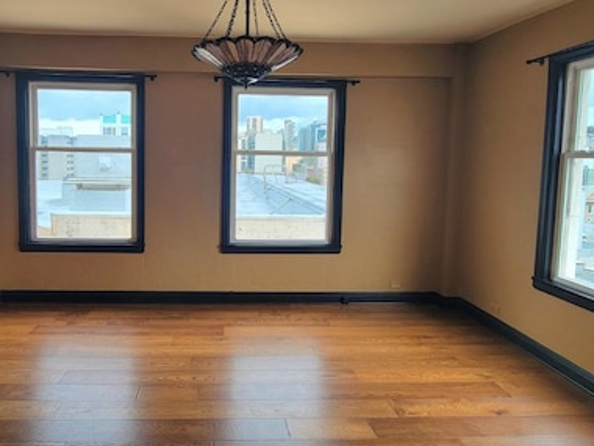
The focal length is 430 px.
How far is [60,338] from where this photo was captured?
3211mm

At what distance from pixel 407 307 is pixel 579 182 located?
6.19 ft

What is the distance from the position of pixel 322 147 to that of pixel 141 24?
6.75 feet

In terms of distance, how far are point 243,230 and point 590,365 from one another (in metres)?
2.77

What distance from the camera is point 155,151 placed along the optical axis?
3931 mm

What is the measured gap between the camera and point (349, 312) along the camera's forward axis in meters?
4.35

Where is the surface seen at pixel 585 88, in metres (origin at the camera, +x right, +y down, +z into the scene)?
(1.94, -0.95, 3.25)

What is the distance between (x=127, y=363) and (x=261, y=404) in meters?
1.02

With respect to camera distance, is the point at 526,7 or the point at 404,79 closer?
the point at 526,7

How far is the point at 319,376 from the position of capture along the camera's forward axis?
3.05 m

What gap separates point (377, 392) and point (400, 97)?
2.76 metres

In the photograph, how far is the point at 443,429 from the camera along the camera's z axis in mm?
2604

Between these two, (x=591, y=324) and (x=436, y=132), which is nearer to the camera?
(x=591, y=324)

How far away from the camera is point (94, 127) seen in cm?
384

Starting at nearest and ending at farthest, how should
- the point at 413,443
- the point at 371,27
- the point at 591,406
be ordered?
1. the point at 413,443
2. the point at 591,406
3. the point at 371,27

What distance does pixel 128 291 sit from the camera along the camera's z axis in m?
4.10

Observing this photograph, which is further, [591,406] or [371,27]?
[371,27]

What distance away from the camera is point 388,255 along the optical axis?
4.60 m

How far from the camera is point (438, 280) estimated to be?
472 cm

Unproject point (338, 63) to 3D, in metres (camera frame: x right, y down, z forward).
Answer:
(0.37, -1.54, 4.11)

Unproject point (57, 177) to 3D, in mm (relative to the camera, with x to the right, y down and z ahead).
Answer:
(-2361, -445, 3841)

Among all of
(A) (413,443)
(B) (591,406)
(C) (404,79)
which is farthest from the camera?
(C) (404,79)

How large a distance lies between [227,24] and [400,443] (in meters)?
3.11
